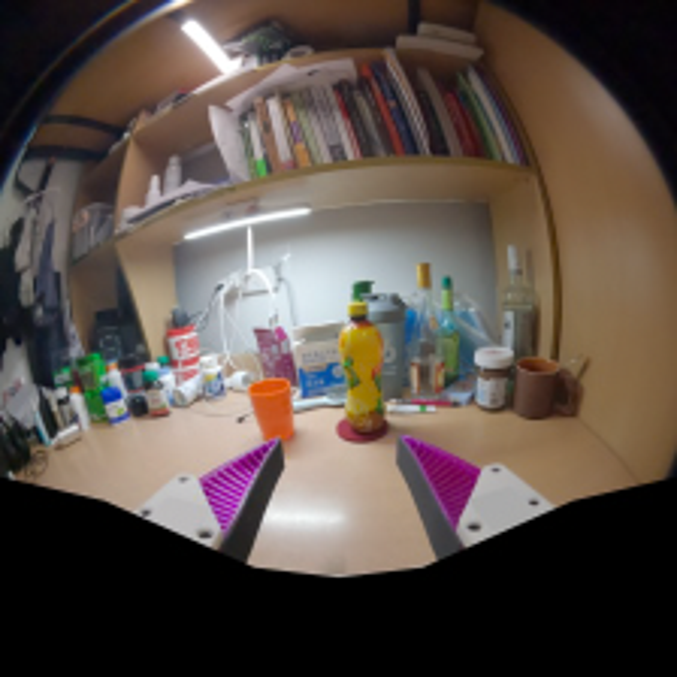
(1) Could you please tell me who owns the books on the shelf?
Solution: Sorry, the photo can't show that.
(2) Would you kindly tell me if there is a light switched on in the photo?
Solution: Yes, there is.
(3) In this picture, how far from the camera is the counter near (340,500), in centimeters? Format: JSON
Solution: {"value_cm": 27.7}
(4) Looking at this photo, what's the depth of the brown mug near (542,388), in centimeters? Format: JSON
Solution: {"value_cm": 34.9}
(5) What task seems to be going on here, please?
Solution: Possibly picking up or placing a tabletop item.
